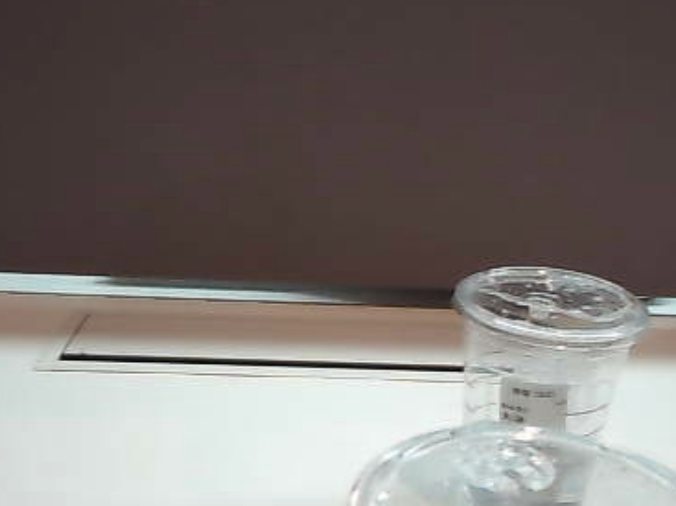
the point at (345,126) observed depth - 68.5 cm
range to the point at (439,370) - 62.7 cm
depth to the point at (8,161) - 69.0 cm
